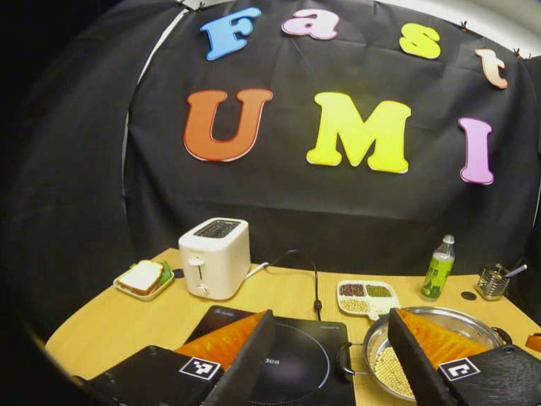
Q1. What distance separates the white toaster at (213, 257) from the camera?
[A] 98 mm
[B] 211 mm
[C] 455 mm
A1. C

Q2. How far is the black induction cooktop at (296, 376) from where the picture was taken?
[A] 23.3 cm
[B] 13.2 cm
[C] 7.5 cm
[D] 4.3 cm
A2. A

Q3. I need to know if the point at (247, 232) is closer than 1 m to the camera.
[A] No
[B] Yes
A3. B

